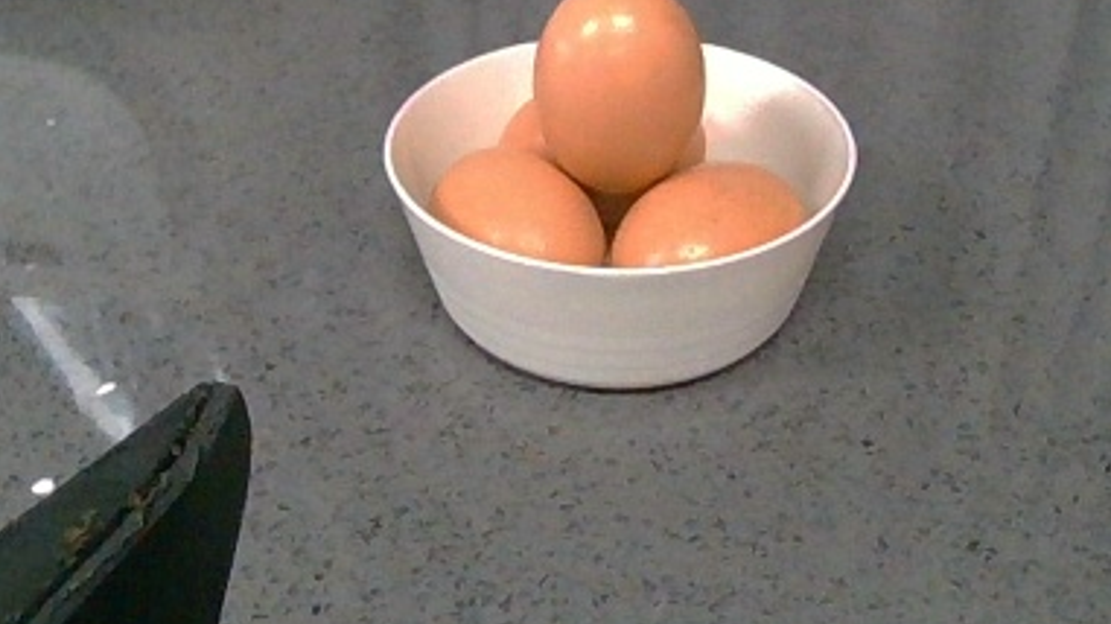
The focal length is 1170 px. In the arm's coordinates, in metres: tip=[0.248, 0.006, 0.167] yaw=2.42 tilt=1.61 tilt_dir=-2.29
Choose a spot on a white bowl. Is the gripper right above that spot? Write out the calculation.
White bowl: at (622, 316)
Where the gripper would land: below the picture
Gap right in the picture ~ -0.007 m
Gap up in the picture ~ 0.135 m
Picture right, in the arm's axes = (cos(yaw), sin(yaw)) = (cos(2.42), sin(2.42)) = (-0.751, 0.661)
Picture up, in the arm's axes = (-sin(yaw), cos(yaw)) = (-0.661, -0.751)
Move = gap right * picture right + gap up * picture up = -0.007 * (-0.751, 0.661) + 0.135 * (-0.661, -0.751) = (-0.084, -0.106) m
New position = tip + move = (0.248, 0.006) + (-0.084, -0.106) = (0.164, -0.100) m
Distance to move = sqrt((-0.084)**2 + (-0.106)**2) = 0.135 m
Lined up (within 0.02 m)? 0.135 >= 0.02, so no
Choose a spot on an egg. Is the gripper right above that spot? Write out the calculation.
Egg: at (622, 80)
Where the gripper would land: below the picture
Gap right in the picture ~ -0.006 m
Gap up in the picture ~ 0.177 m
Picture right, in the arm's axes = (cos(yaw), sin(yaw)) = (cos(2.42), sin(2.42)) = (-0.751, 0.661)
Picture up, in the arm's axes = (-sin(yaw), cos(yaw)) = (-0.661, -0.751)
Move = gap right * picture right + gap up * picture up = -0.006 * (-0.751, 0.661) + 0.177 * (-0.661, -0.751) = (-0.112, -0.137) m
New position = tip + move = (0.248, 0.006) + (-0.112, -0.137) = (0.136, -0.131) m
Distance to move = sqrt((-0.112)**2 + (-0.137)**2) = 0.177 m
Lined up (within 0.02 m)? 0.177 >= 0.02, so no
